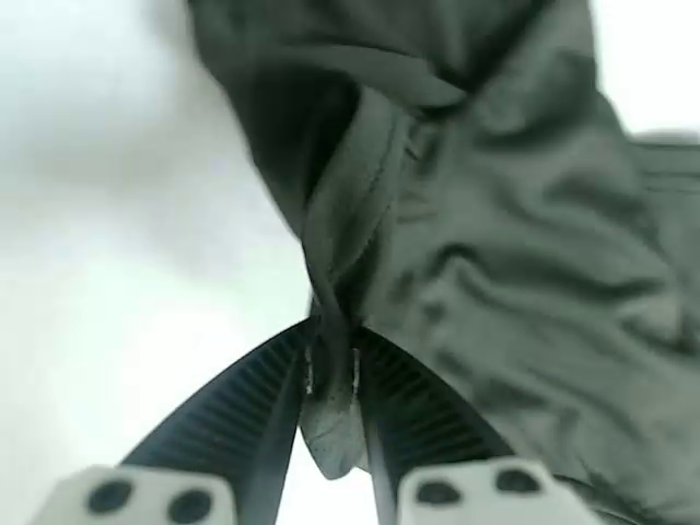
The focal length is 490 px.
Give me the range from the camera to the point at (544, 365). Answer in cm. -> Approximately 20.0 centimetres.
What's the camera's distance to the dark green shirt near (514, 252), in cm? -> Approximately 18.8 centimetres.
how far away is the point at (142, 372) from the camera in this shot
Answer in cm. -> Approximately 17.8 centimetres.
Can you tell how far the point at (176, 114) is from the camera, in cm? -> Approximately 15.6 centimetres.
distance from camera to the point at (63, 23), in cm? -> Approximately 14.5 centimetres.
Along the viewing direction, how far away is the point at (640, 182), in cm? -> Approximately 19.1 centimetres.
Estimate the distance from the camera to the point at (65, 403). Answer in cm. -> Approximately 17.7 centimetres.
